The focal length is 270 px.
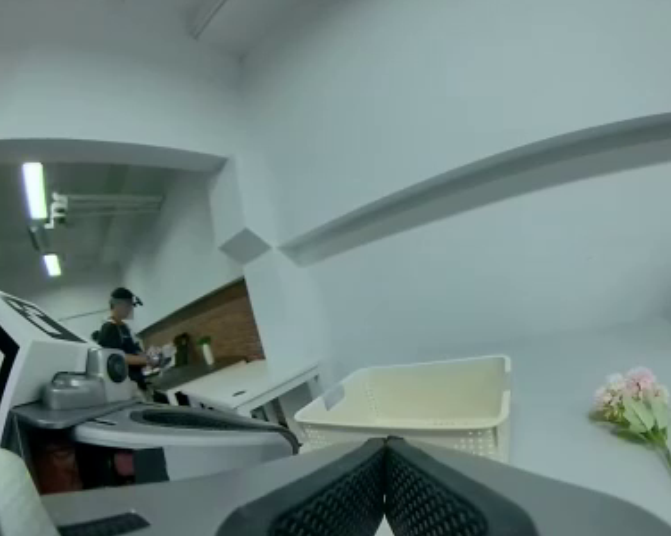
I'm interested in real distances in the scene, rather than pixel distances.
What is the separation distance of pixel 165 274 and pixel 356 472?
12.286 ft

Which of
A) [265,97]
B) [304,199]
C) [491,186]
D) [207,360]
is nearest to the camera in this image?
[491,186]

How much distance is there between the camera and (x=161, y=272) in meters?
3.25

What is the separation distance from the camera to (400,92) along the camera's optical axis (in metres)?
1.16

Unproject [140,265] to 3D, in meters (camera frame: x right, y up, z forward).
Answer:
(-3.005, 0.106, 3.858)

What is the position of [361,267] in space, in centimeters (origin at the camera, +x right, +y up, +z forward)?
(14.2, 0.6, 151.3)

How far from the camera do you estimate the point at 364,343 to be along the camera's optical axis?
4.995ft

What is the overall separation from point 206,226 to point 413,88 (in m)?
2.04

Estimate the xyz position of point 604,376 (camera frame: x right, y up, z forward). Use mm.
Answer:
(619, -241, 406)

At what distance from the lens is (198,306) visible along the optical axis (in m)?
2.90

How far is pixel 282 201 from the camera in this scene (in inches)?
66.25

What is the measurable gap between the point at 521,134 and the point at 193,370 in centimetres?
285.5

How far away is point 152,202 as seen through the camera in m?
2.97

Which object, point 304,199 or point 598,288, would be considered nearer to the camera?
point 598,288

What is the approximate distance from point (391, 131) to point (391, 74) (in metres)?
0.31

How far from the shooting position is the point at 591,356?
20.26 inches

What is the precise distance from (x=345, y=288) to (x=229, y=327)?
1518mm

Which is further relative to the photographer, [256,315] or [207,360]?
[207,360]

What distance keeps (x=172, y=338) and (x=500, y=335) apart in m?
4.04

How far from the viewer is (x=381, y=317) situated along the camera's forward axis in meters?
1.45

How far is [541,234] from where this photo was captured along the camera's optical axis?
3.007 ft

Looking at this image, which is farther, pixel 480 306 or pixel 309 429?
pixel 480 306

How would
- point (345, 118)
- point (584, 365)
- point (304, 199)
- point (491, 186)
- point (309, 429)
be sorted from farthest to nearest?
point (304, 199), point (345, 118), point (491, 186), point (584, 365), point (309, 429)
